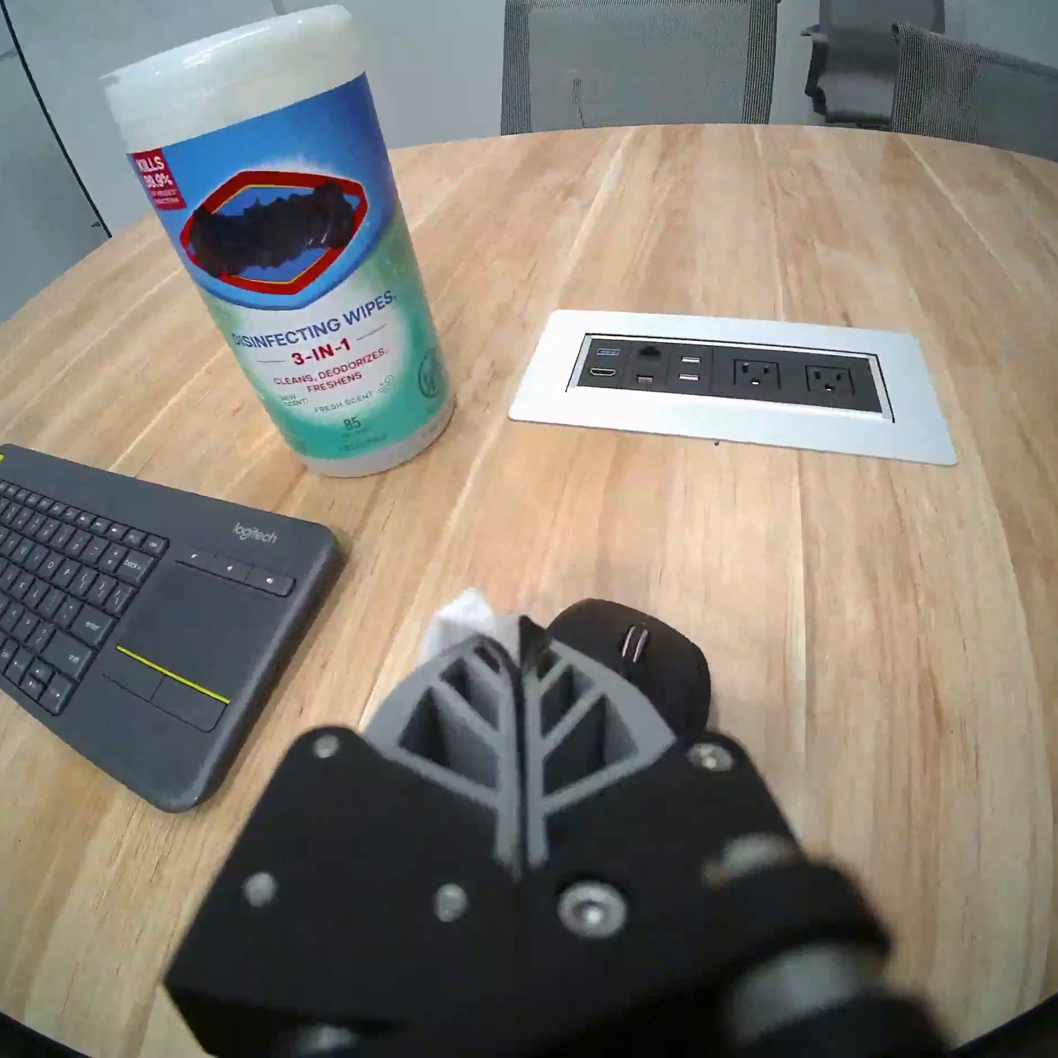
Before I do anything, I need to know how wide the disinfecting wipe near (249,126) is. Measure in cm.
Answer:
9.7
